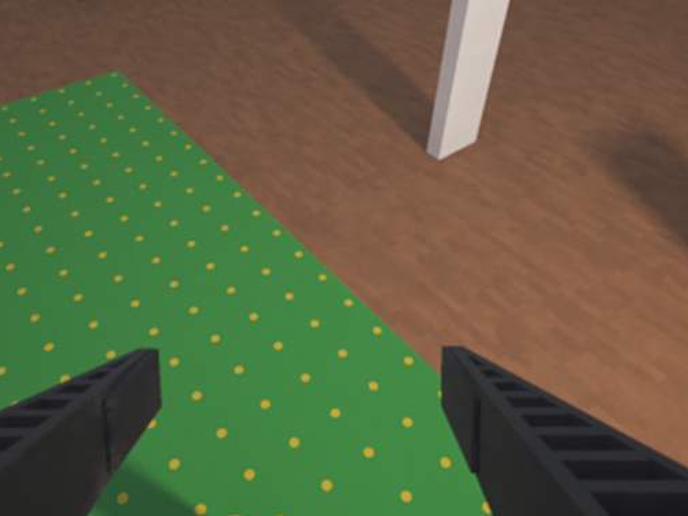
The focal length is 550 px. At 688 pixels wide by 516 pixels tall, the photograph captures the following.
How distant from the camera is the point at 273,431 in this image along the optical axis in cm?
40.3

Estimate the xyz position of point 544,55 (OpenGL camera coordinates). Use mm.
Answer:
(845, 860, -2336)

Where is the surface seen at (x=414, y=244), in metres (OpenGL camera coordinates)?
(0.189, 0.036, -1.506)

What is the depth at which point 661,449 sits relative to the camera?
1.13 meters

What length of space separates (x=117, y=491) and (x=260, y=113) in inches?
68.29

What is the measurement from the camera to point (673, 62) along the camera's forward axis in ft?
7.61

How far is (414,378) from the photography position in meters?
0.44

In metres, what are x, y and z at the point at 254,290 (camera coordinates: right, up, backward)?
(-0.082, -0.029, -0.496)

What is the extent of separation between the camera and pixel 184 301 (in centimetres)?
48.4

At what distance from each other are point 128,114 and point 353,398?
0.49 m

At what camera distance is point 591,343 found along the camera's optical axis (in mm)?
1301

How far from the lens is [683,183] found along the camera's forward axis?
5.711 feet

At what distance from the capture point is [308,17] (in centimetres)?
256.5

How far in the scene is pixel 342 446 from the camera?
15.67 inches
